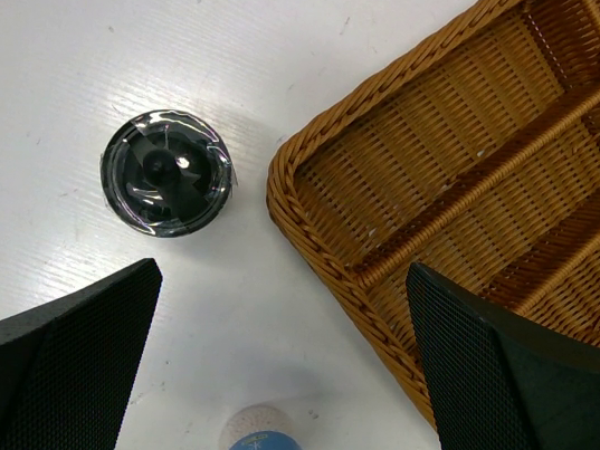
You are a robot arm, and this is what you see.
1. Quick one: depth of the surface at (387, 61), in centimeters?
33 centimeters
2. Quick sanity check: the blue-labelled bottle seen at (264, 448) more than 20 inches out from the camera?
no
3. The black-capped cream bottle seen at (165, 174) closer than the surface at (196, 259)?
yes
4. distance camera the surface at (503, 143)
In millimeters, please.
349 millimeters
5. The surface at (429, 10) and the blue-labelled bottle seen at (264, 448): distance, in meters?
0.34 meters
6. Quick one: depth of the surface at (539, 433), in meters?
0.07 meters
